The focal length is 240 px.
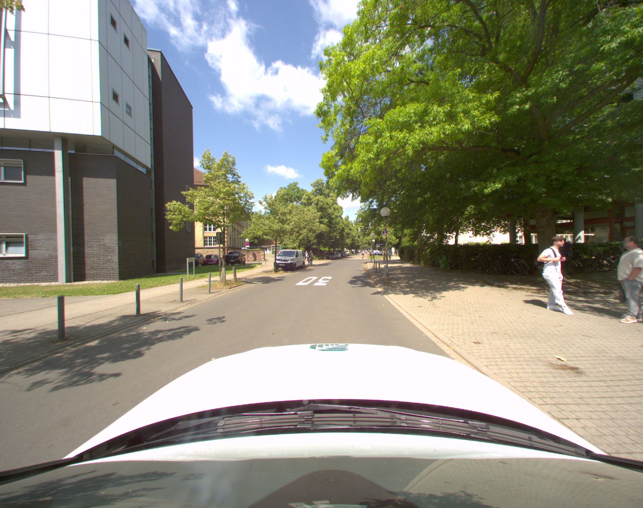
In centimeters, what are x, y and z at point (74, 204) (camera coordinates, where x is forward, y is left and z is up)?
(1308, 1369, 260)

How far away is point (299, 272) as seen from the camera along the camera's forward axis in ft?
63.4

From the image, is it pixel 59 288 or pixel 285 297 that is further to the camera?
pixel 59 288

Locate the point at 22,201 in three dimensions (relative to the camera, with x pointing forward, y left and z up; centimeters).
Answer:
(1262, 1589, 264)

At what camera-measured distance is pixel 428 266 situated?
20.1 meters

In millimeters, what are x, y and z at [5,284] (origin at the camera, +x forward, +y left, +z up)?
(12085, 16126, -1586)

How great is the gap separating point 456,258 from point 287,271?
1275 cm

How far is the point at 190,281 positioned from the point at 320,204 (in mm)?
30615

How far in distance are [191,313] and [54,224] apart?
1332 cm

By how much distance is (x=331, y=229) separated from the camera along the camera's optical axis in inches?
1776

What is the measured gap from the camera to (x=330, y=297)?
811 centimetres

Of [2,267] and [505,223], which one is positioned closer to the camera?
[2,267]

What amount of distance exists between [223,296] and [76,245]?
1092cm

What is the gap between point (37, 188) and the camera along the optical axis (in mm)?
12763

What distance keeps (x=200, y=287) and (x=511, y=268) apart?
15478 mm

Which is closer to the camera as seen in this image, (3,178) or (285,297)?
(285,297)

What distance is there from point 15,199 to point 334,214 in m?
37.2

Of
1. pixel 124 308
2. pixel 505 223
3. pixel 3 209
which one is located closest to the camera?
pixel 124 308

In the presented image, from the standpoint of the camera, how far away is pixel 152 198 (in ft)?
63.1

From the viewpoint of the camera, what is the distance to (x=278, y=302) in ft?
23.5

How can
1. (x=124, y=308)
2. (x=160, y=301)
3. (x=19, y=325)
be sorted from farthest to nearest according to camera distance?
(x=160, y=301) > (x=124, y=308) > (x=19, y=325)

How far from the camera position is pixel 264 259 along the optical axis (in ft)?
138

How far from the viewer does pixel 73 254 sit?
43.0 feet
